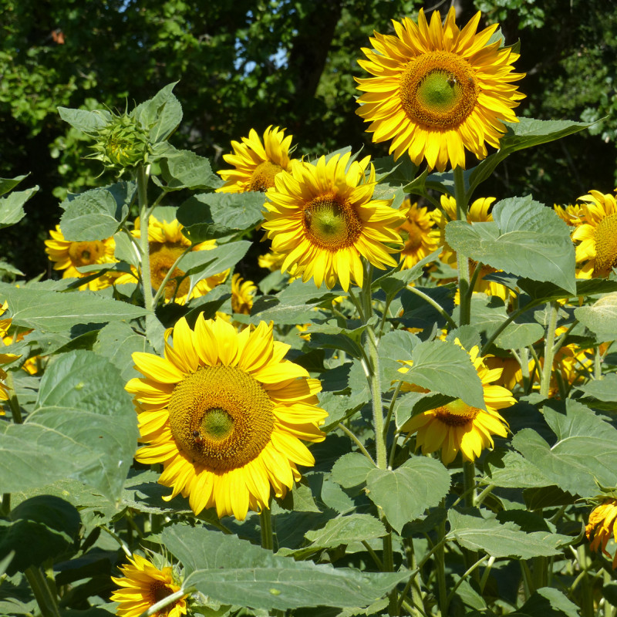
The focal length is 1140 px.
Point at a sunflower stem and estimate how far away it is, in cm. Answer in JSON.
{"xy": [462, 257], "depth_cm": 182.4}
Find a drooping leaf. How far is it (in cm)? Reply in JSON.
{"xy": [268, 574], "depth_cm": 122.1}
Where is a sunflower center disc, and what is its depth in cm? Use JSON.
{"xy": [220, 417], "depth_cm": 147.3}
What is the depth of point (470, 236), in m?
1.67
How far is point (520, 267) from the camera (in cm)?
158.7
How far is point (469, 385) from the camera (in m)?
1.50
